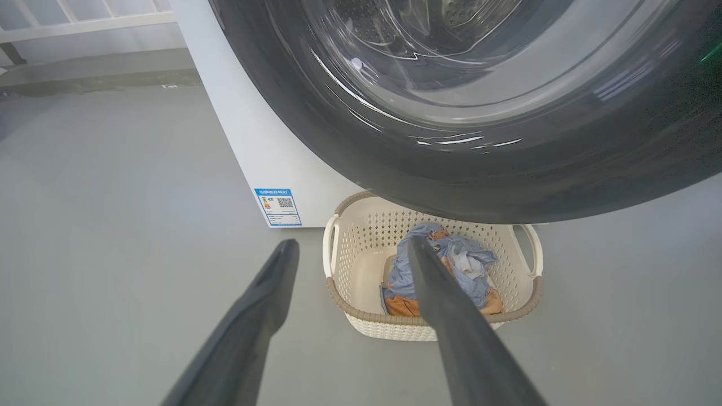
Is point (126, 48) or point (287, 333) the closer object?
point (287, 333)

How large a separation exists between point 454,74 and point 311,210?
332mm

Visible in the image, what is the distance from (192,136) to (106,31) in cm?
74.2

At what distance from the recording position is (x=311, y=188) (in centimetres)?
48.7

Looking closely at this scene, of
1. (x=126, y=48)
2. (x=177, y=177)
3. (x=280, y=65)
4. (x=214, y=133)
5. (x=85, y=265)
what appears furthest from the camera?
(x=126, y=48)

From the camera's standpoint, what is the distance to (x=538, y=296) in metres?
0.336

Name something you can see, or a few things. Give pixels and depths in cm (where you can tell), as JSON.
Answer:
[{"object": "pale railing", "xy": [85, 26], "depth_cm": 100.3}, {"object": "white washing machine", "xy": [254, 141], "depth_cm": 41.7}, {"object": "basket", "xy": [361, 312]}, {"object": "blue label", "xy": [277, 205], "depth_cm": 52.0}]

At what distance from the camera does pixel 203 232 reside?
600 millimetres

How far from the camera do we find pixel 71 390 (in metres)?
0.397

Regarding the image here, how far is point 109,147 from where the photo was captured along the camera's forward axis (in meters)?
0.855

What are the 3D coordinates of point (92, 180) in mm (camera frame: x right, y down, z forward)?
(-731, -48, 747)

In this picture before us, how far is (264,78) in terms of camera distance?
0.318 metres

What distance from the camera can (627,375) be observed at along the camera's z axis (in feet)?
1.246

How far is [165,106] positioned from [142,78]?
0.194m

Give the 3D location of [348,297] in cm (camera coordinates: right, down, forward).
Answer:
(-1.6, 16.6, 46.2)

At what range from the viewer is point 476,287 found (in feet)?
1.360

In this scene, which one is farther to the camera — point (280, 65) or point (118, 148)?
point (118, 148)

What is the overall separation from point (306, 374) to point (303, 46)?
439mm
